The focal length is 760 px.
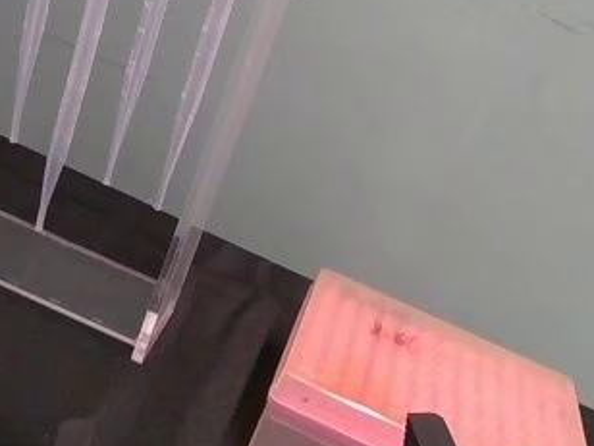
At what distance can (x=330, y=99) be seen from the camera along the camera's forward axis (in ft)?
2.227

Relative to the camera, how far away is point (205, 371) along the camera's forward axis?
339 millimetres

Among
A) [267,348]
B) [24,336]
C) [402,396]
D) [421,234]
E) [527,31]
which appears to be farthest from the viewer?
[421,234]

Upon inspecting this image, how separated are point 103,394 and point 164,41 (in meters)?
0.479

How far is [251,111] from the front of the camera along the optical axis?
0.701 meters

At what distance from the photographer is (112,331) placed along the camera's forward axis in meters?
0.335

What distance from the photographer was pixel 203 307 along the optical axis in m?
0.370

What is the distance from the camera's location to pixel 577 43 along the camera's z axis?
61.2 cm

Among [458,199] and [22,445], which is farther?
[458,199]

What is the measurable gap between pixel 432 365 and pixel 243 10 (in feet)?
0.523

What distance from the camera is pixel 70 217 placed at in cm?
38.9

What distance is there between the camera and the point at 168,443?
0.986 ft

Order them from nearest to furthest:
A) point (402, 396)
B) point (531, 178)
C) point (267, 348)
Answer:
point (402, 396) < point (267, 348) < point (531, 178)

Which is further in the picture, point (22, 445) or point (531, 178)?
point (531, 178)

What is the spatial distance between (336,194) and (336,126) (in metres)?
0.068

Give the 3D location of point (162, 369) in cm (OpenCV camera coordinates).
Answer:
(-5.9, 6.4, 32.9)

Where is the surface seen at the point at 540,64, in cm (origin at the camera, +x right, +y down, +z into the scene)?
(19.1, -12.6, 62.5)

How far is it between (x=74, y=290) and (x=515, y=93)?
0.429 m

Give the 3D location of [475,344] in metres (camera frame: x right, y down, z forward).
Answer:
(0.074, 0.051, 0.336)

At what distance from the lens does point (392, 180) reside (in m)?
0.703

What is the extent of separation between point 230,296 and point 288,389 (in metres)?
0.111

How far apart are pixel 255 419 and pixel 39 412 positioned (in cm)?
9.3

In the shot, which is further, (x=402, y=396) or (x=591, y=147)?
(x=591, y=147)
